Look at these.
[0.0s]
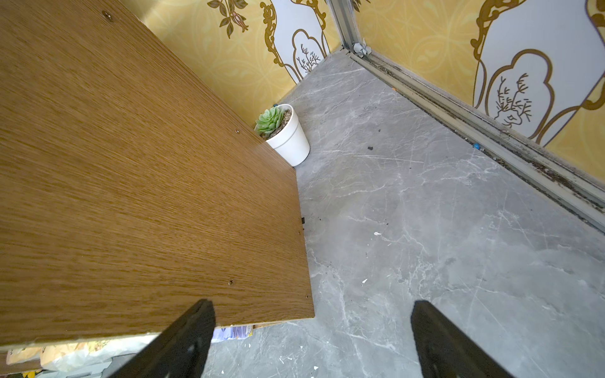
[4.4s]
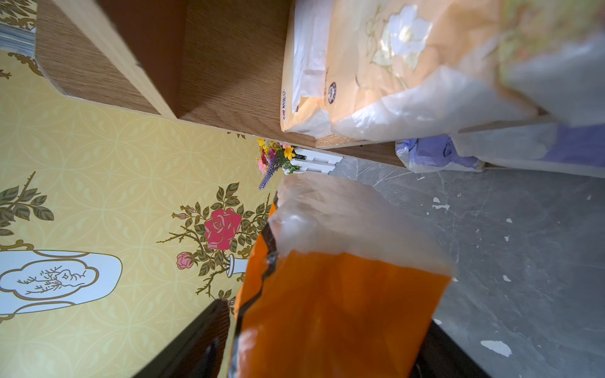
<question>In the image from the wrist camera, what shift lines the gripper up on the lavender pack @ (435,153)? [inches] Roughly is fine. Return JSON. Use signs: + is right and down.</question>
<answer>{"right_in": 5, "down_in": -1}</answer>
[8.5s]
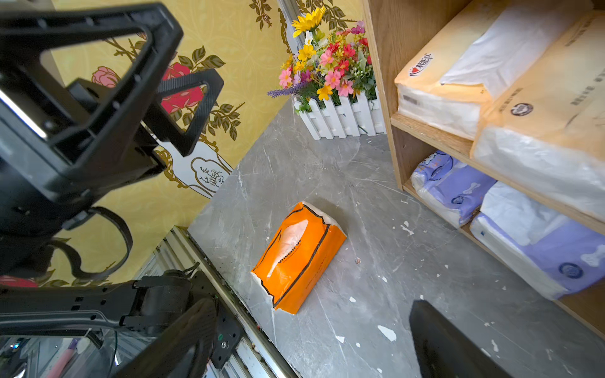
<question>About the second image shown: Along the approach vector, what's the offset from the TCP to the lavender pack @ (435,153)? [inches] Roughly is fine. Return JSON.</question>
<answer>{"value_in": 6}</answer>
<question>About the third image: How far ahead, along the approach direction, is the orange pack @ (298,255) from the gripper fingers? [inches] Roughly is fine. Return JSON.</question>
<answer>{"value_in": 8}</answer>
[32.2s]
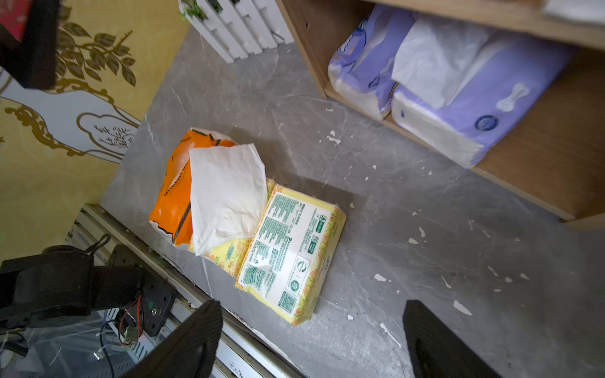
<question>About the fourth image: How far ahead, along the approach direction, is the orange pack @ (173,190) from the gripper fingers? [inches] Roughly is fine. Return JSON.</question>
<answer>{"value_in": 8}</answer>
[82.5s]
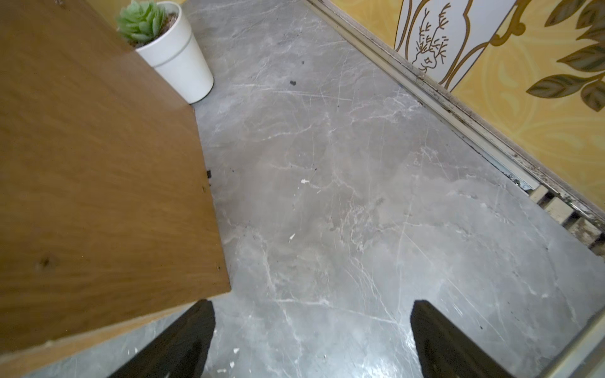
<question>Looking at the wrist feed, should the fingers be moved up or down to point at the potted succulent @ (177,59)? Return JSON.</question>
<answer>{"value": "up"}</answer>
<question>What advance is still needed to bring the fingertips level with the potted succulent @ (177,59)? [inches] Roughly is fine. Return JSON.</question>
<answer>{"value_in": 10}</answer>
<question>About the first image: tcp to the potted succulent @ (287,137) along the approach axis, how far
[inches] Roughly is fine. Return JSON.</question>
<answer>{"value_in": 13}</answer>
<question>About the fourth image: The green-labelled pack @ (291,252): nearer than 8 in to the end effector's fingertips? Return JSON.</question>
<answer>{"value": true}</answer>
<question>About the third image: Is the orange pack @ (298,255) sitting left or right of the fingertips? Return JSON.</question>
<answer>{"value": "left"}</answer>
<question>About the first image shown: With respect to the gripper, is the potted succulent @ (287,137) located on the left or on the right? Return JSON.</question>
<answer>{"value": "left"}</answer>
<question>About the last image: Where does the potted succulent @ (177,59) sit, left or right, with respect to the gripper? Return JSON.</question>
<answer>{"value": "left"}</answer>
